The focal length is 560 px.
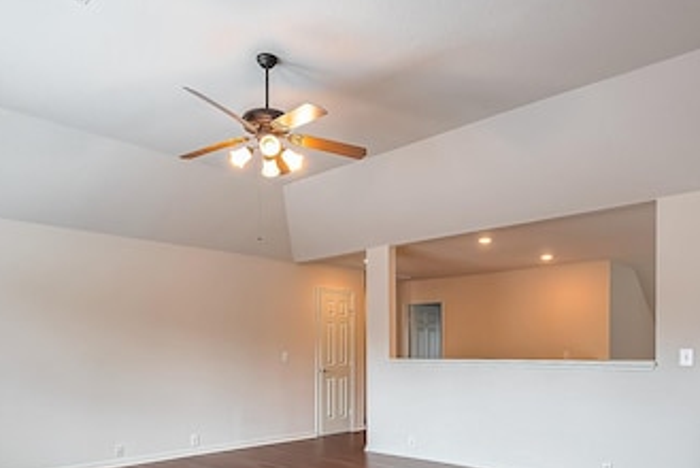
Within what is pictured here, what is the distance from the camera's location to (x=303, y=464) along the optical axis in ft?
19.0

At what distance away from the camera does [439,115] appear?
4.57 metres

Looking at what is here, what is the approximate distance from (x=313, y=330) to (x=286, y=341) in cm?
52

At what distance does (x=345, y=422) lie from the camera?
815cm

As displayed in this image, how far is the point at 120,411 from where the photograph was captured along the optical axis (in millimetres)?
5968

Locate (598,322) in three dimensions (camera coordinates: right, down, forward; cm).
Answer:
(341, 124, 744)

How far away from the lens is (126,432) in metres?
5.96

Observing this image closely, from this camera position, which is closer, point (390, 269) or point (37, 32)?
point (37, 32)

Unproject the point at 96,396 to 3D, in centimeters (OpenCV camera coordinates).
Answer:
(-273, 178, 584)

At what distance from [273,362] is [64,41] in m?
4.88

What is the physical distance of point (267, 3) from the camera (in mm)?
3078

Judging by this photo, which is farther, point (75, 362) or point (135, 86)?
point (75, 362)

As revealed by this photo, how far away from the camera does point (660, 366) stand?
4.42 meters

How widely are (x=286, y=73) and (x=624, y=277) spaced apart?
610cm

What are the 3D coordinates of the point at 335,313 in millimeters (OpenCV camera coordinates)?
(-220, 1251, 8294)

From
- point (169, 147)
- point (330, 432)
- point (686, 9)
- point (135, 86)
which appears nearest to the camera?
point (686, 9)

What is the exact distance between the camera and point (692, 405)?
422 centimetres

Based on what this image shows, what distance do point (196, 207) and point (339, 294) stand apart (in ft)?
9.39

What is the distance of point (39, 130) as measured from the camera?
15.9 feet

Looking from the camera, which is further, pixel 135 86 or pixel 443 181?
pixel 443 181

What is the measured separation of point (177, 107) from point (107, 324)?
2.87 m

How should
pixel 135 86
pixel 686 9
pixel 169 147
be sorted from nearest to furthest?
pixel 686 9
pixel 135 86
pixel 169 147

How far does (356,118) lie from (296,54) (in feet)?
3.54
